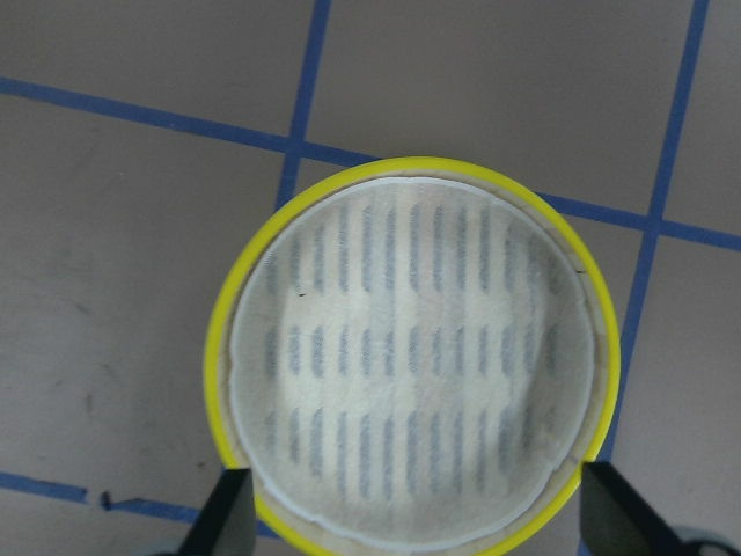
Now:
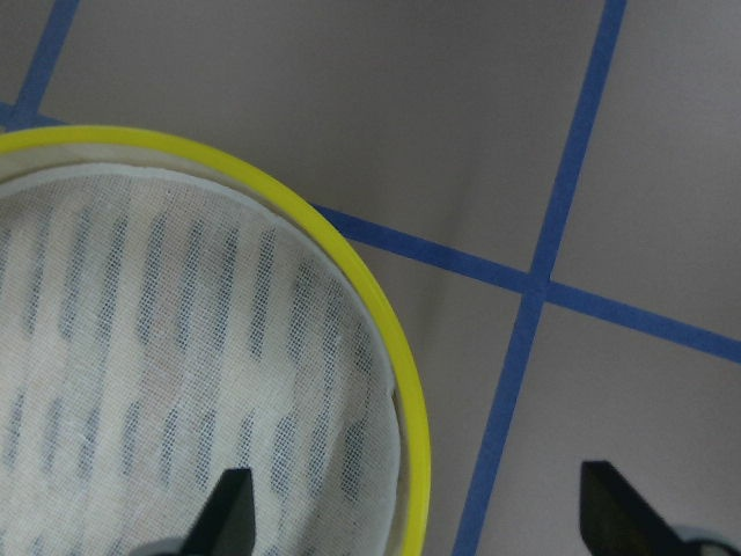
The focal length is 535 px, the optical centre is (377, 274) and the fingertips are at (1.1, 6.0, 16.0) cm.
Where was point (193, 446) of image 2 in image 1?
[454, 350]
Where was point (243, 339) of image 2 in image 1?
[477, 281]
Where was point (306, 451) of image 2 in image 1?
[523, 346]
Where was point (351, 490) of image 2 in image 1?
[554, 367]
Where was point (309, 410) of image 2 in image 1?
[523, 321]
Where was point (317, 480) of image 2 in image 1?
[531, 363]
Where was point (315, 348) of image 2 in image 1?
[523, 281]
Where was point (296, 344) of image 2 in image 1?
[511, 280]
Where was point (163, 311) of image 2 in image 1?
[425, 267]
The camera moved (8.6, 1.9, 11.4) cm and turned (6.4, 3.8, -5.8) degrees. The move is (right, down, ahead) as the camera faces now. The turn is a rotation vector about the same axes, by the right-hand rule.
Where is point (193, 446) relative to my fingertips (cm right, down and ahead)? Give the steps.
Match in image 1: (454, 350)
Lens distortion: small
With the camera's turn undone = (454, 350) rotated by (-6.4, -3.8, 5.8) degrees = (408, 417)
Shift in x = 408 - 193 = 215 px
Pixels from centre = 408 - 377 = 31 px
Depth = (focal length * move right - pixels from centre * move ahead) / shift = (535 * 8.6 - 31 * 11.4) / 215 = (4601 - 353.4) / 215 = 4247.6 / 215 = 19.8 cm
Right of the camera = (x - centre x) * depth / focal length = (193 - 377) * 19.8 / 535 = -6.8 cm
Down from the camera = (y - centre y) * depth / focal length = (446 - 274) * 19.8 / 535 = 6.4 cm
From the fingertips = (right, down, depth) - fingertips = (-6.8, 6.4, 19.8) - (1.1, 6.0, 16.0) = (-7.9, 0.4, 3.8) cm
Between the fingers? no
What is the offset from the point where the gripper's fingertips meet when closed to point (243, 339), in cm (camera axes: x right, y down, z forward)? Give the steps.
Match in image 1: (477, 281)
Lens distortion: small
With the camera's turn undone = (477, 281) rotated by (-6.4, -3.8, 5.8) degrees = (437, 349)
Shift in x = 437 - 243 = 194 px
Pixels from centre = 437 - 377 = 60 px
Depth = (focal length * move right - pixels from centre * move ahead) / shift = (535 * 8.6 - 60 * 11.4) / 194 = (4601 - 684) / 194 = 3917 / 194 = 20.2 cm
Right of the camera = (x - centre x) * depth / focal length = (243 - 377) * 20.2 / 535 = -5.1 cm
Down from the camera = (y - centre y) * depth / focal length = (339 - 274) * 20.2 / 535 = 2.5 cm
From the fingertips = (right, down, depth) - fingertips = (-5.1, 2.5, 20.2) - (1.1, 6.0, 16.0) = (-6.2, -3.5, 4.2) cm
Between the fingers? no
